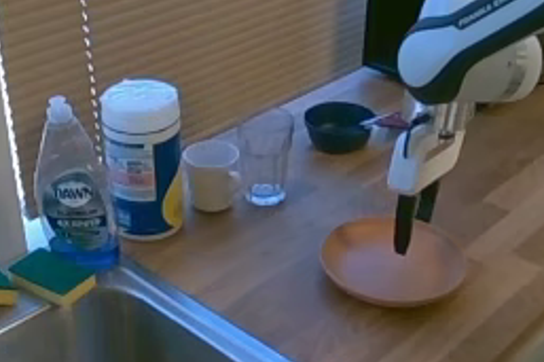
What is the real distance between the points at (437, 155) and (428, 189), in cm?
8.4
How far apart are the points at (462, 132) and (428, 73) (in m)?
0.271
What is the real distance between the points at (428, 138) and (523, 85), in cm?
13.2
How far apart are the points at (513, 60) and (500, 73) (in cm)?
2.2
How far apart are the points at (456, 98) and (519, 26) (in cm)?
13.3
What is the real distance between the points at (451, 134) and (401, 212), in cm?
12.2
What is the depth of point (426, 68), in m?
0.952
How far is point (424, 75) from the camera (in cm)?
95.5
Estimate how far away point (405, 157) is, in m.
1.060
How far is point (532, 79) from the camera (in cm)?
100.0
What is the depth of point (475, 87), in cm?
97.0
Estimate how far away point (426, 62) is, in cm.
95.0
